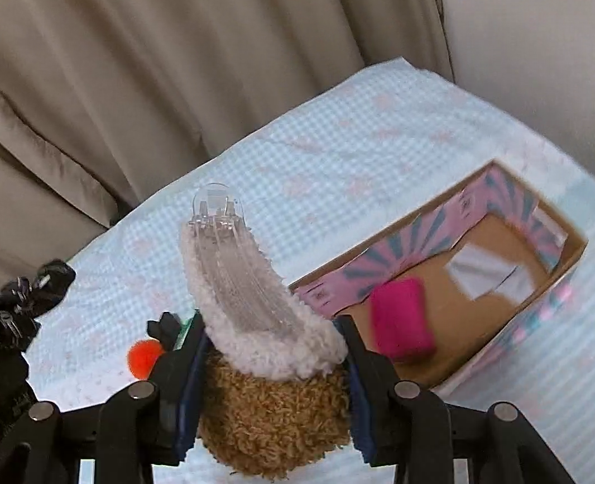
Input: Figure out whether the pink pouch or point column 145, row 89 is nearer the camera.
Output: pink pouch
Input: camera to the fuzzy hair clip distance pls
Give it in meters. No need to be exact.
Output: 0.09
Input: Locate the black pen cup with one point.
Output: no black pen cup in view
Input: Is it more than 0.6 m from the camera to the open cardboard box @ column 543, row 297? True or false?
Output: false
Input: How far apart, point to point, are point column 370, row 299 and point column 70, row 112 (meters)? No need to be exact.
Output: 0.82
Input: dist point column 401, row 38 to the white cloth @ column 488, row 274 (meters)? No need to be exact.
Output: 0.74
